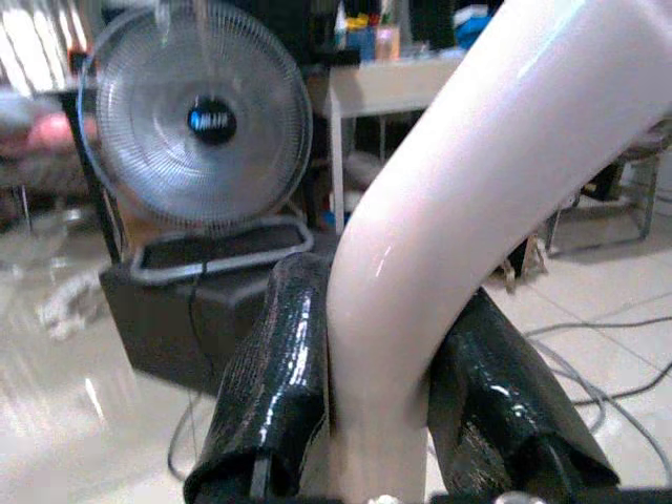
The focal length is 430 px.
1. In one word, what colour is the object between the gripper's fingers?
White
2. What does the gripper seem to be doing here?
Gripping a smooth curved object
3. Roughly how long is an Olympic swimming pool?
50 metres
4. The spot at pixel 342,62 or the spot at pixel 156,139, which one's closer?
the spot at pixel 156,139
5. In this photo, does the round grey electric fan at 196,120 lie less than 40 cm from the point the shot was taken from? (yes/no)
no
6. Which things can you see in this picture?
A round fan, a dark box, a white table, loose cables on a tiled floor, and a smooth pale curved object between black gripper fingers.
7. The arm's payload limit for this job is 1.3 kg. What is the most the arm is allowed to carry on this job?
1.3 kg
